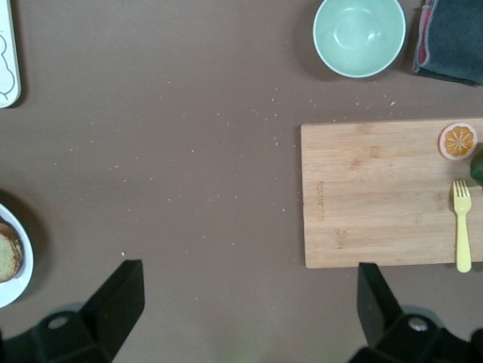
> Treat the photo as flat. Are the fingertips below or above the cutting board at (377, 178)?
Below
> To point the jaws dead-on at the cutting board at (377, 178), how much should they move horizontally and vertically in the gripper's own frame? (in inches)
Right 6.5 inches, down 1.9 inches
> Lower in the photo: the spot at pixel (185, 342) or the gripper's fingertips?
The spot at pixel (185, 342)
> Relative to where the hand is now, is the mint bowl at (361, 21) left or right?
Right
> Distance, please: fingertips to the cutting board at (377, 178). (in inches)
16.9 inches
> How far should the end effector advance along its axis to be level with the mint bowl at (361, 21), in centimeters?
36.4 centimeters
